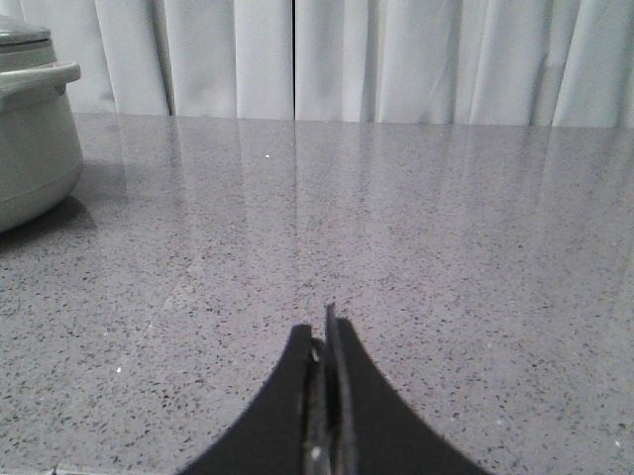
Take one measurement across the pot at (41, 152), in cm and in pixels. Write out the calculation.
True span ≈ 13.9 cm
Edges: (41, 28), (41, 213)
Span in the image = 213 - 28 = 185 px
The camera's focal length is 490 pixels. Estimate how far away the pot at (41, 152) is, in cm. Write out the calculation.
Distance = focal length × true span / span in the image = 490 × 13.9 / 185 = 36.8 cm
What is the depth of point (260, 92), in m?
0.75
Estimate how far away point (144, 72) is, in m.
0.75
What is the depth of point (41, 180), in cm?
36.5
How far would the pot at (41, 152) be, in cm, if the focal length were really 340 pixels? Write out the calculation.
Distance = focal length × true span / span in the image = 340 × 13.9 / 185 = 25.5 cm
